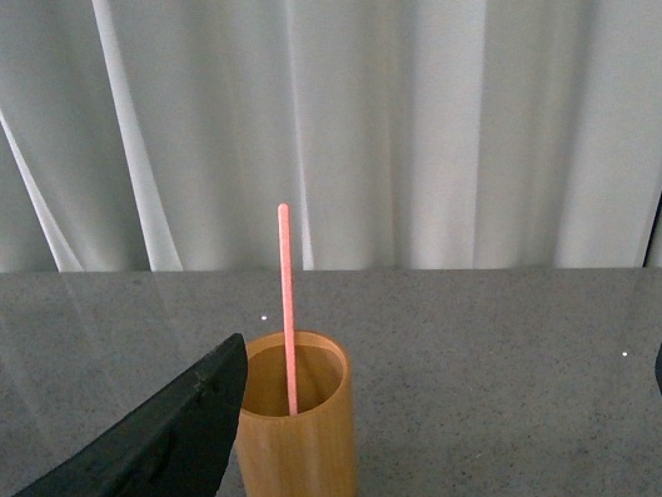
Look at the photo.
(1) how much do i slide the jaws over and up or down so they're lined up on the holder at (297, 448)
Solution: 70 mm left / 186 mm down.
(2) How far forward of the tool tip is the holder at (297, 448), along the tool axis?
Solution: 116 mm.
